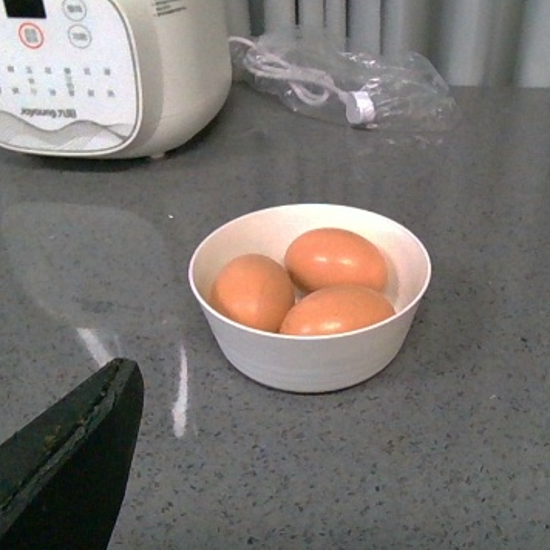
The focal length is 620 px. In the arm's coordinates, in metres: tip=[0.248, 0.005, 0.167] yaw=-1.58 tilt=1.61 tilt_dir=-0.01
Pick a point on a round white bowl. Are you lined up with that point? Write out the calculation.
Round white bowl: pixel (283, 362)
Where the gripper would land if lowered vertically: below the image
Gap right in the image ≈ -0.032 m
Gap up in the image ≈ 0.137 m
Image right, in the arm's axes = (cos(yaw), sin(yaw)) = (cos(-1.58), sin(-1.58)) = (-0.009, -1.000)
Image up, in the arm's axes = (-sin(yaw), cos(yaw)) = (1.000, -0.009)
Move = gap right * image right + gap up * image up = -0.032 * (-0.009, -1.000) + 0.137 * (1.000, -0.009) = (0.137, 0.031) m
Target = tip + move = (0.248, 0.005) + (0.137, 0.031) = (0.385, 0.036) m
Length of the move = sqrt(0.137^2 + 0.031^2) = 0.140 m
Lined up (within 0.02 m)? 0.140 >= 0.02, so no
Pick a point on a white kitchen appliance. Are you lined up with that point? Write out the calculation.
White kitchen appliance: pixel (84, 17)
Where the gripper would land if lowered vertically: below the image
Gap right in the image ≈ -0.182 m
Gap up in the image ≈ 0.368 m
Image right, in the arm's axes = (cos(yaw), sin(yaw)) = (cos(-1.58), sin(-1.58)) = (-0.009, -1.000)
Image up, in the arm's axes = (-sin(yaw), cos(yaw)) = (1.000, -0.009)
Move = gap right * image right + gap up * image up = -0.182 * (-0.009, -1.000) + 0.368 * (1.000, -0.009) = (0.370, 0.179) m
Target = tip + move = (0.248, 0.005) + (0.370, 0.179) = (0.618, 0.184) m
Length of the move = sqrt(0.370^2 + 0.179^2) = 0.411 m
Lined up (within 0.02 m)? 0.411 >= 0.02, so no
